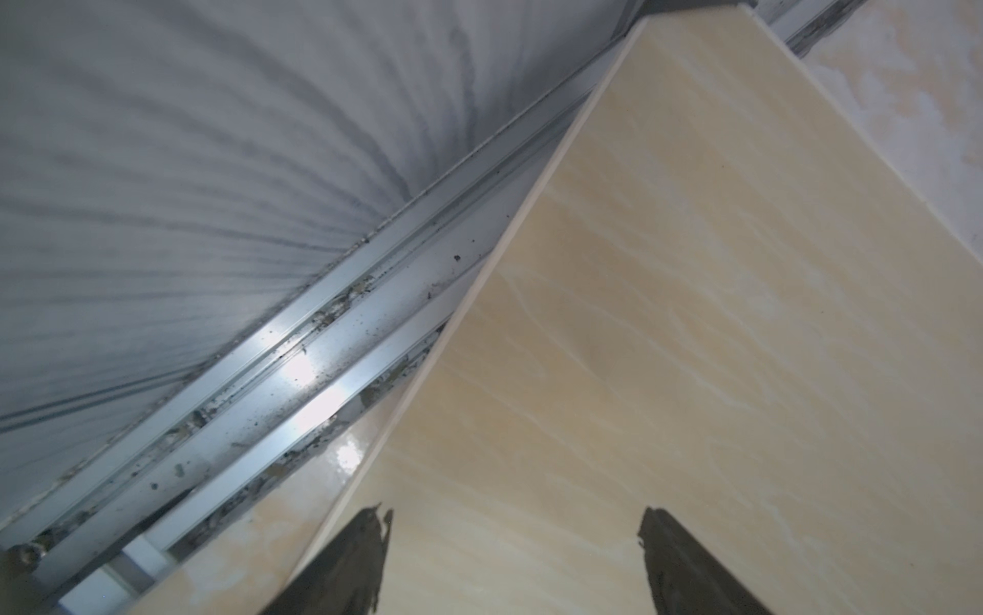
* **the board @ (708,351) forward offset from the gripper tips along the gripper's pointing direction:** 5.4cm
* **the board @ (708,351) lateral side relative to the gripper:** Right
